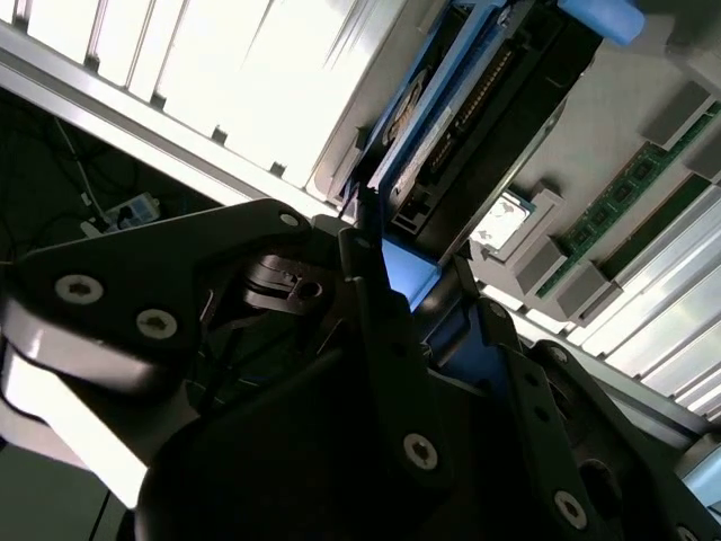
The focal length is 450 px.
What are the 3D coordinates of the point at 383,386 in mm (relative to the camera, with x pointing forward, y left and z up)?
(73, -4, -19)

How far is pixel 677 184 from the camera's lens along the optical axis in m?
0.262

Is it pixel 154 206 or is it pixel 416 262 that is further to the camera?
pixel 154 206

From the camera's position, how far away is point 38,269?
0.067 m

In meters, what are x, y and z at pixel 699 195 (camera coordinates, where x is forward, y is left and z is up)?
(0.255, -0.197, 0.042)

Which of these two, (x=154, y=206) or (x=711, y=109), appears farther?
(x=154, y=206)

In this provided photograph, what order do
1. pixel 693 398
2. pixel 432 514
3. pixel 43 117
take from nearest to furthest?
pixel 432 514
pixel 693 398
pixel 43 117

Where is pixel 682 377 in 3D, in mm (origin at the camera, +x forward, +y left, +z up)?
(345, -253, -85)

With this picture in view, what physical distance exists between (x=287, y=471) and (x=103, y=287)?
0.040 meters

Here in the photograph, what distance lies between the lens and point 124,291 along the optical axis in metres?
0.070

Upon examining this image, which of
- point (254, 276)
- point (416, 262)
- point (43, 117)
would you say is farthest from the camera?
point (43, 117)

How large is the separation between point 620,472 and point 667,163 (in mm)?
199

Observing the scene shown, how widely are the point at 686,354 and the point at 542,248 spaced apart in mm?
160

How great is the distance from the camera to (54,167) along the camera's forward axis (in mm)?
1116

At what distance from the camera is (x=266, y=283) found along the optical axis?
0.346 feet

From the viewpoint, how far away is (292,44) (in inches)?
9.48

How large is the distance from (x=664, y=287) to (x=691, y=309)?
1.17 inches

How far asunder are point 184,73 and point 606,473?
26.8 cm

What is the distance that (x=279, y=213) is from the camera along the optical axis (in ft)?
0.361

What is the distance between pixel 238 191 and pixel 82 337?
0.236 meters

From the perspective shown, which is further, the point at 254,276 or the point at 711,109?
the point at 711,109

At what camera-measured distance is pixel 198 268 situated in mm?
83

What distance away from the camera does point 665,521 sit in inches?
3.06
